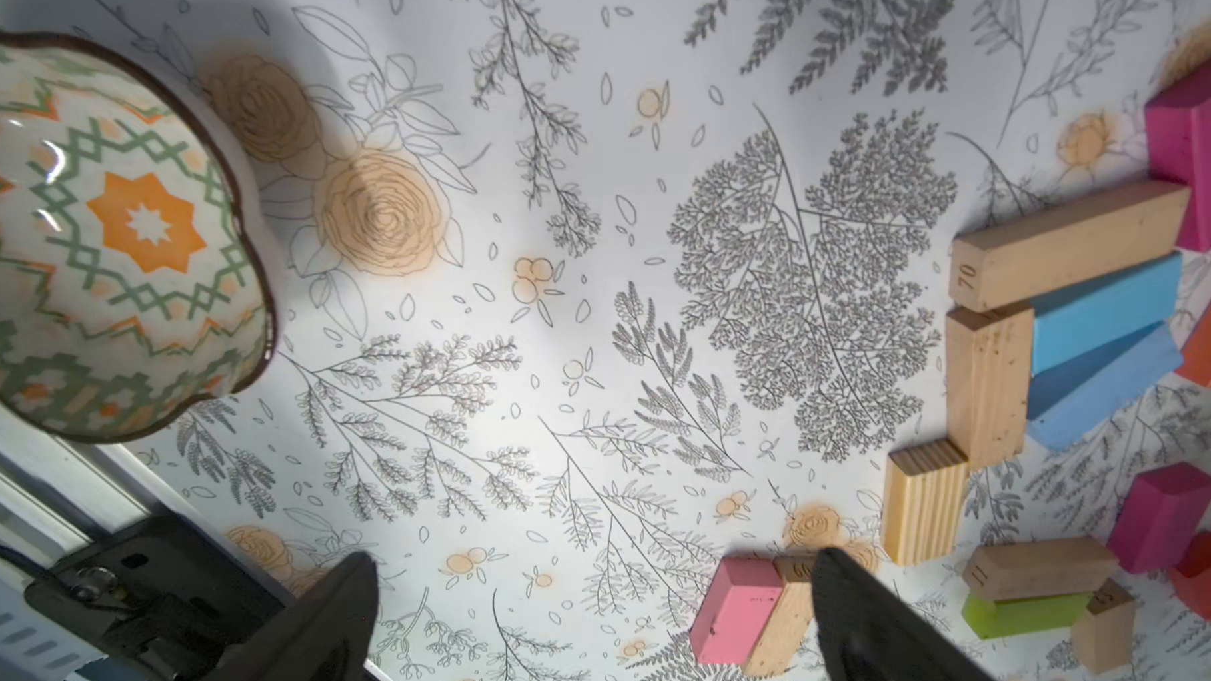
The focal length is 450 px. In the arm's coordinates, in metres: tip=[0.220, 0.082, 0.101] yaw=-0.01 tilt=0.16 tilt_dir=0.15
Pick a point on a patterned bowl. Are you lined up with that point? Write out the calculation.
Patterned bowl: pixel (102, 229)
Going straight down, the gripper lands at: (552, 350)
Offset right in the picture ≈ -0.130 m
Offset up in the picture ≈ 0.052 m
Picture right, in the arm's axes = (cos(yaw), sin(yaw)) = (cos(-0.01), sin(-0.01)) = (1.000, -0.010)
Picture up, in the arm's axes = (-sin(yaw), cos(yaw)) = (0.010, 1.000)
Move = offset right × picture right + offset up × picture up = -0.130 × (1.000, -0.010) + 0.052 × (0.010, 1.000) = (-0.129, 0.053) m
New position = tip + move = (0.220, 0.082) + (-0.129, 0.053) = (0.091, 0.135) m
Distance to move = √((-0.129)² + 0.053²) = 0.139 m
Lined up (within 0.02 m)? 0.139 ≥ 0.02, so no
